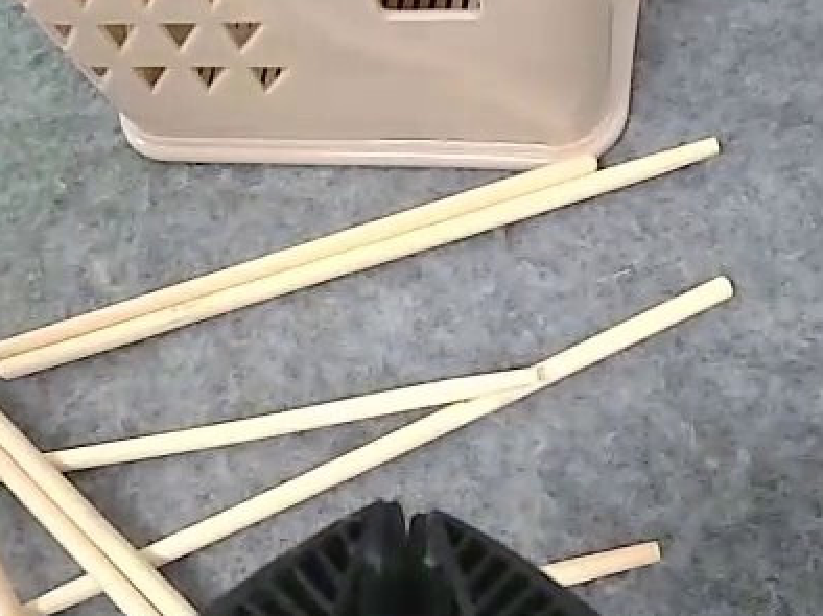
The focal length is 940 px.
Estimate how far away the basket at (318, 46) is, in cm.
23.2
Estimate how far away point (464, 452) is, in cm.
22.3
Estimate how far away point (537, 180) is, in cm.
24.0
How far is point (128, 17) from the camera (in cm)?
21.0
